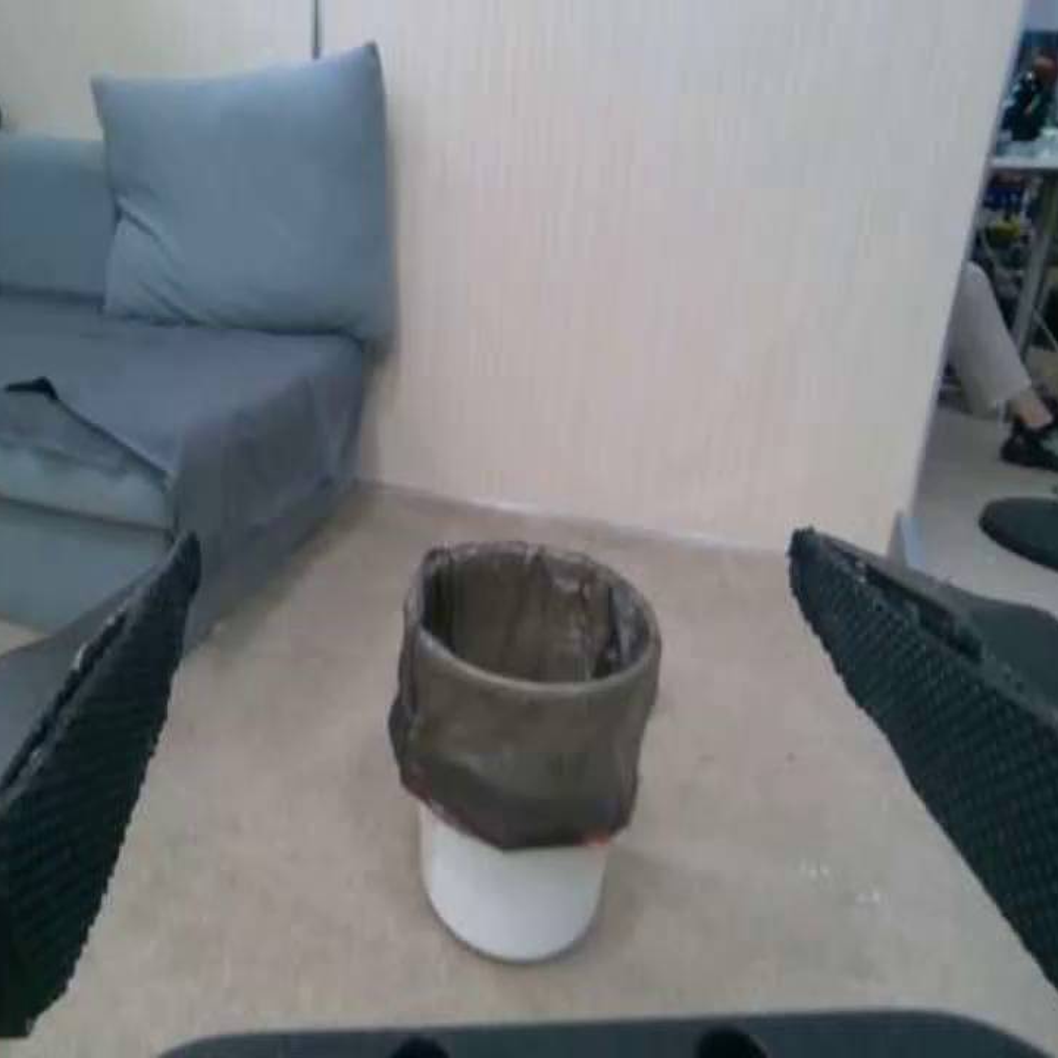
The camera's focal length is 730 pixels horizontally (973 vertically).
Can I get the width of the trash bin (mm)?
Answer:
around 238 mm
